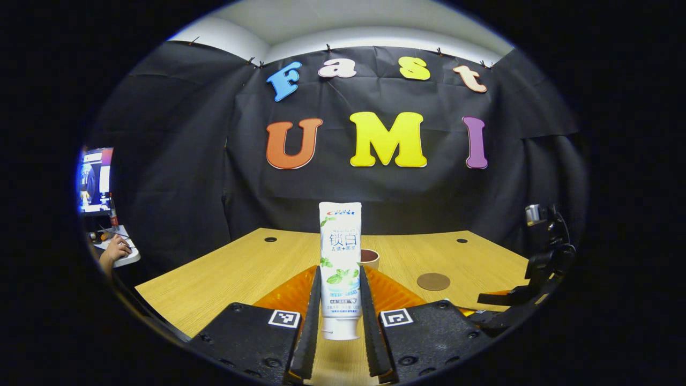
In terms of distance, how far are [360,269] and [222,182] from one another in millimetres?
843

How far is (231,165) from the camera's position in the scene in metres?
0.718

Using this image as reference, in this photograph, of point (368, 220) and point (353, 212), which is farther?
point (368, 220)

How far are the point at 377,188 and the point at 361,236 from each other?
246 mm

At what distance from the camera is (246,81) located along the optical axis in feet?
2.309

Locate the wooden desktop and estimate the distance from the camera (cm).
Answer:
(225, 273), 35.1 cm

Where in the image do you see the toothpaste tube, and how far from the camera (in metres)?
(340, 268), 0.116 metres

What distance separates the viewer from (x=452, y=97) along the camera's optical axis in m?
0.614

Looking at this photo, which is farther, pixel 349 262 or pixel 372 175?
pixel 372 175

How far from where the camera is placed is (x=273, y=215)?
2.548ft

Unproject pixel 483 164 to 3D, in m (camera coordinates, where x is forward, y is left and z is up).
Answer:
(0.613, -0.696, 0.174)

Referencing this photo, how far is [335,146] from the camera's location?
0.720 metres

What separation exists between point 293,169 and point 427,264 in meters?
0.683

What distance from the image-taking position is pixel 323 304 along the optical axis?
0.101m

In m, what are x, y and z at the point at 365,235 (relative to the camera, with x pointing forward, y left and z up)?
(0.733, -0.107, -0.200)

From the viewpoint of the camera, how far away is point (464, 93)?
596mm

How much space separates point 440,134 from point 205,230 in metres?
1.199

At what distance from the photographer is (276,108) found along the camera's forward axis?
0.755m

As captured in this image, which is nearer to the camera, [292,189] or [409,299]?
[409,299]
